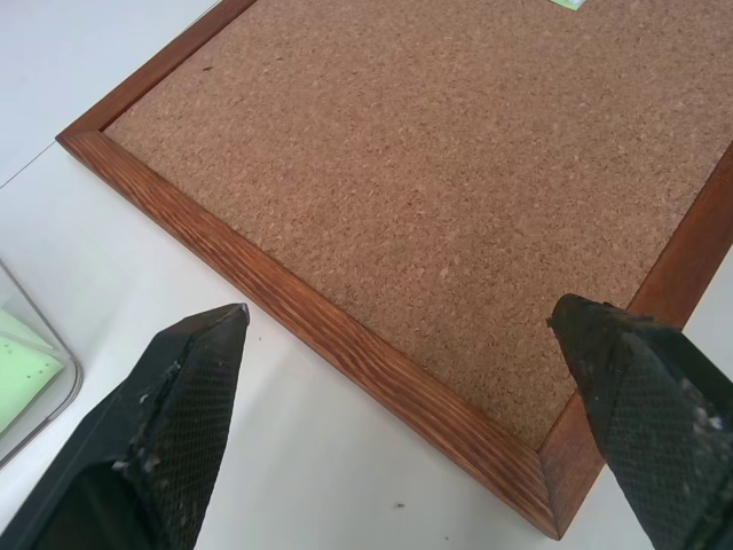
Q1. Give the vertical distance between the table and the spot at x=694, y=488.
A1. 3.7 in

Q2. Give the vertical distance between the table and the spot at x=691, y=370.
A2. 3.8 in

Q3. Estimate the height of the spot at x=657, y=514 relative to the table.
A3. 3.3 in

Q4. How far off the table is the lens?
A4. 6.5 in

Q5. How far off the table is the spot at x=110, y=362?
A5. 0.0 in

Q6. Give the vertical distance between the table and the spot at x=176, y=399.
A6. 4.1 in

